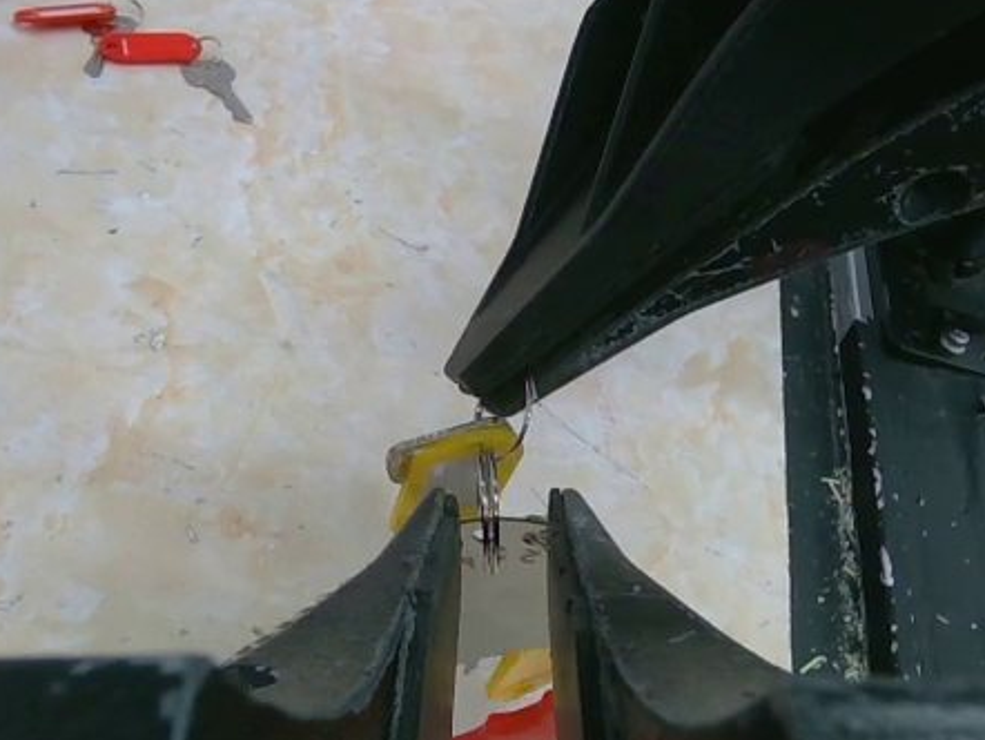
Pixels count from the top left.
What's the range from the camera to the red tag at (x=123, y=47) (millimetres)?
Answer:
435
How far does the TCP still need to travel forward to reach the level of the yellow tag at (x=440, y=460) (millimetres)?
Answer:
11
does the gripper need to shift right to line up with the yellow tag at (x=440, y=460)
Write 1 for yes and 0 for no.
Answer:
0
